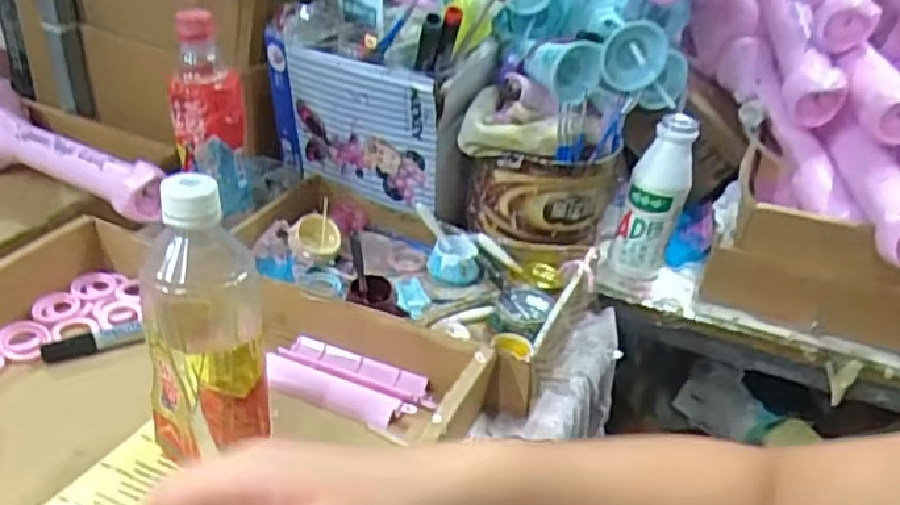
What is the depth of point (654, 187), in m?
0.655
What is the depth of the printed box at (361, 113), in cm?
68.2
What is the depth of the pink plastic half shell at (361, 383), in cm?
55.7
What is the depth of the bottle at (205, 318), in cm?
44.0
